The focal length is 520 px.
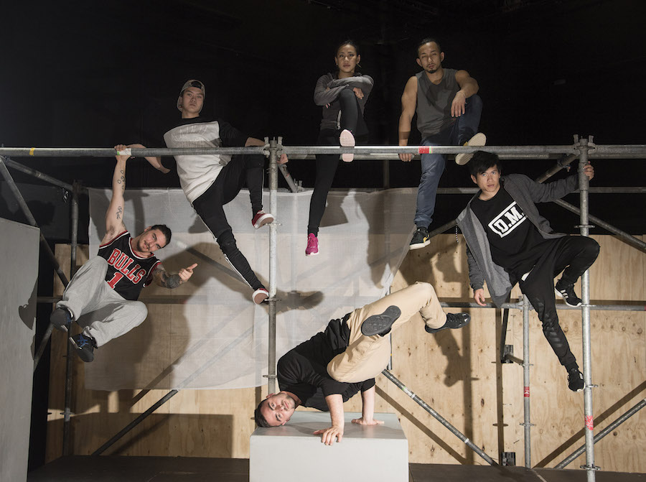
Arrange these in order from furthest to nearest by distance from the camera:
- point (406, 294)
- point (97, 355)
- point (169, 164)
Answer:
point (169, 164), point (97, 355), point (406, 294)

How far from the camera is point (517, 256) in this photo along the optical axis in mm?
3379

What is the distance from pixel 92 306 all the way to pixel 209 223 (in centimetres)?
99

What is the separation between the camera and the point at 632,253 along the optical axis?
4.37 m

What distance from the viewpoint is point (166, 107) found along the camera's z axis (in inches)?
192

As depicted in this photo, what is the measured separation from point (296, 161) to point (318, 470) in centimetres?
300

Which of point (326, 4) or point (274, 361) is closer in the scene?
point (274, 361)

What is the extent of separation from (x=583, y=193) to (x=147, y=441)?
394cm

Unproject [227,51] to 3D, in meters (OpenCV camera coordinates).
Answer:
(-0.93, -1.85, 5.06)

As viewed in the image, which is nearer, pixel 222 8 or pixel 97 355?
pixel 97 355

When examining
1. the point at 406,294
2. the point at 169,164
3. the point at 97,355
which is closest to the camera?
the point at 406,294

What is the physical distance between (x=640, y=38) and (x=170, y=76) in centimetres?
433

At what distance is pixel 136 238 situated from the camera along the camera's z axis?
3.76 meters

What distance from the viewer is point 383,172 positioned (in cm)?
462

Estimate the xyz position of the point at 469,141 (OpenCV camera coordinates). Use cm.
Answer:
(97, -65, 343)

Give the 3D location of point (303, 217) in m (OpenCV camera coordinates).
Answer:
(-0.14, -0.18, 3.90)

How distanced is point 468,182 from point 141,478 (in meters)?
3.69

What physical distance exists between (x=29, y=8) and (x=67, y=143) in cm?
114

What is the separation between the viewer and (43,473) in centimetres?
381

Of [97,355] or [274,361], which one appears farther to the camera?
[97,355]

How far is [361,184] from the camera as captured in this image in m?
5.04

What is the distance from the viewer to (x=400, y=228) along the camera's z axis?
381 centimetres

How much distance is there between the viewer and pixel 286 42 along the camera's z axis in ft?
16.9
